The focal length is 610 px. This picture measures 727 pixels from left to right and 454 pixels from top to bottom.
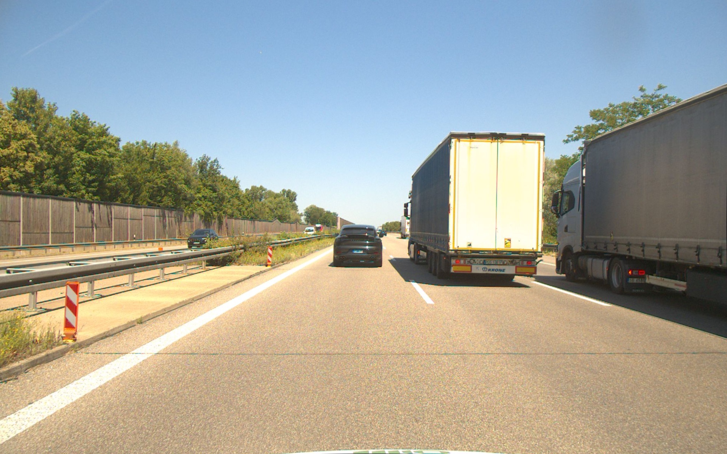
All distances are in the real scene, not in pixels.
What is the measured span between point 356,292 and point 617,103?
33293 mm

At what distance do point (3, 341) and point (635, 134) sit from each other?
13484 millimetres

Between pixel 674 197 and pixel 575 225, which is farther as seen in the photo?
pixel 575 225

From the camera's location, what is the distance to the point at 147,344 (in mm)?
7742

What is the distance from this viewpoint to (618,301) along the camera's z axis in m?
13.1

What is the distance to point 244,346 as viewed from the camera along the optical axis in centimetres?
776

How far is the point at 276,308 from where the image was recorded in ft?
37.4

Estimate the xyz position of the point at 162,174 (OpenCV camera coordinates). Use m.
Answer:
(-25.34, -5.72, 74.91)

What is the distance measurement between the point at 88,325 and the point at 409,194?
896 inches

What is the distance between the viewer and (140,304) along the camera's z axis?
10761mm

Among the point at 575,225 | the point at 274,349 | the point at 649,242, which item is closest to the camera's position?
the point at 274,349

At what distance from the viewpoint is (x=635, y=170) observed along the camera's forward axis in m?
14.6

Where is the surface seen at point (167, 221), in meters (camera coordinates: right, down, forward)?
(-25.39, -0.22, 76.79)

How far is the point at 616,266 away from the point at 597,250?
60.2 inches

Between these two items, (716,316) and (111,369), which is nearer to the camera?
(111,369)

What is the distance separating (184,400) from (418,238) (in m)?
21.5

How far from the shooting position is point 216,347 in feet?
25.3

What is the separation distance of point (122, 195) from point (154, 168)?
9818mm

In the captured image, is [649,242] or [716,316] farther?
[649,242]

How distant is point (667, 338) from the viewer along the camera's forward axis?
8.68 metres

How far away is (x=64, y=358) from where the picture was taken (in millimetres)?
7013

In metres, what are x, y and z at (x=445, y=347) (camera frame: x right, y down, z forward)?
(0.98, 1.52, 7.85)

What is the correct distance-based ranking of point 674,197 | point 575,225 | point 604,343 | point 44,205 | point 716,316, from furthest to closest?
point 44,205, point 575,225, point 674,197, point 716,316, point 604,343
